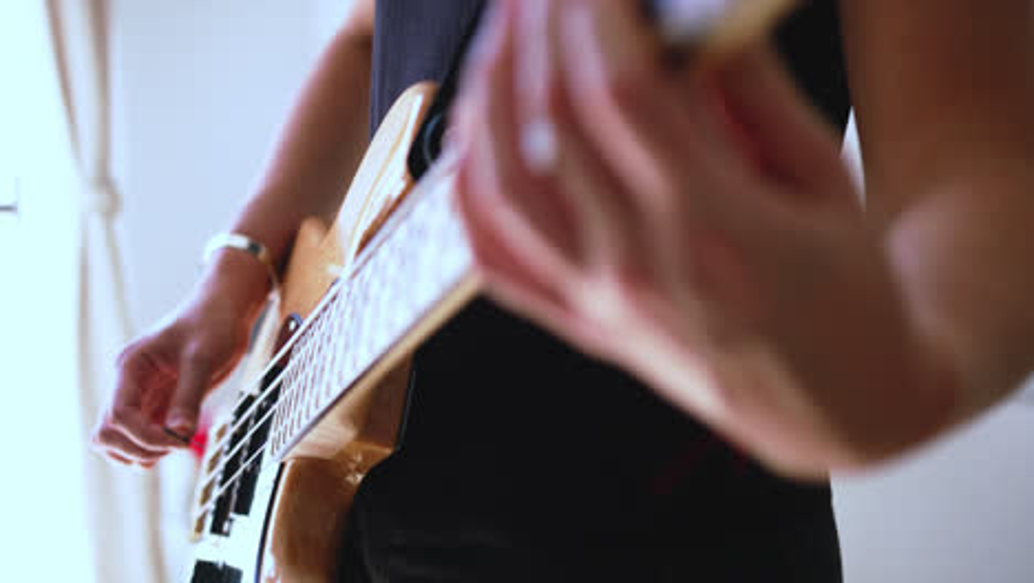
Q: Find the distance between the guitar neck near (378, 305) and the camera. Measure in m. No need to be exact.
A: 0.78
